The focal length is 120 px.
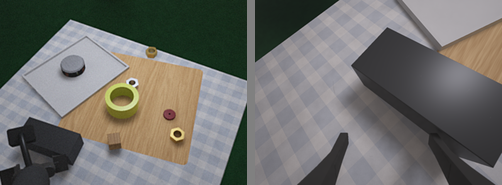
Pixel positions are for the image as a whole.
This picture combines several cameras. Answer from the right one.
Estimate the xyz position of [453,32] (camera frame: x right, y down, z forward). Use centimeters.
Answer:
(13.2, -10.5, 21.8)

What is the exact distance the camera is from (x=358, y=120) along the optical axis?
19.4cm

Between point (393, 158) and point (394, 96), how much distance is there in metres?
0.093

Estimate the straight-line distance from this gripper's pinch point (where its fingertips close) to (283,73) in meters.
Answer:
0.251

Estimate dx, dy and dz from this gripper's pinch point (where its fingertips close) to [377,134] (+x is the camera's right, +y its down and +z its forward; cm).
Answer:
(-1.3, 1.4, 5.2)

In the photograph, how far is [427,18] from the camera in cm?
23.8

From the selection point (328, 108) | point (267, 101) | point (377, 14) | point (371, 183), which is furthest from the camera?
point (377, 14)

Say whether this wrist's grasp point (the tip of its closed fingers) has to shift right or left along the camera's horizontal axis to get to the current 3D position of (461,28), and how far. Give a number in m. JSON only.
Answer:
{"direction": "right", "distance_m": 0.136}

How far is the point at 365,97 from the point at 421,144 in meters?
0.107

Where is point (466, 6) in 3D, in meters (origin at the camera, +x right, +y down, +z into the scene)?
(0.166, -0.161, 0.233)

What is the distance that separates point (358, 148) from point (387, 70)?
0.119 m

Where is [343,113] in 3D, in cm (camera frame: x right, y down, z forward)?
(-5.8, 3.5, 20.2)

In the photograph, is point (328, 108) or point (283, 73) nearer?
point (328, 108)

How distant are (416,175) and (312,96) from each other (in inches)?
8.03

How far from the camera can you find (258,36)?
4.202 feet

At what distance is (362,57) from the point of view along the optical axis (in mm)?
155

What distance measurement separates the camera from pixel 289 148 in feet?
0.642

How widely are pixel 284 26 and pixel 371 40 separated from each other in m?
1.523

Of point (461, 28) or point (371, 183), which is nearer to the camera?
point (371, 183)

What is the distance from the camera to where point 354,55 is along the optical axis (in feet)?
0.783

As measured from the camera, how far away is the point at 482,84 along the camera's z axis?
0.400 feet

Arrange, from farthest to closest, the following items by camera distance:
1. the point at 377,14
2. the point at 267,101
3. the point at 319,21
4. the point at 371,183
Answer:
1. the point at 319,21
2. the point at 377,14
3. the point at 267,101
4. the point at 371,183

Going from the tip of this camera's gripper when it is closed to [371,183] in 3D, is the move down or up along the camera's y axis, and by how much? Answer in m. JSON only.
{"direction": "down", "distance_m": 0.072}

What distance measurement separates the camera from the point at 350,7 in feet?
0.947

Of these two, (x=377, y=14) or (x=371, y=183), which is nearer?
(x=371, y=183)

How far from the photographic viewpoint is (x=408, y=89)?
132 millimetres

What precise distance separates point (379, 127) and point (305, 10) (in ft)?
5.400
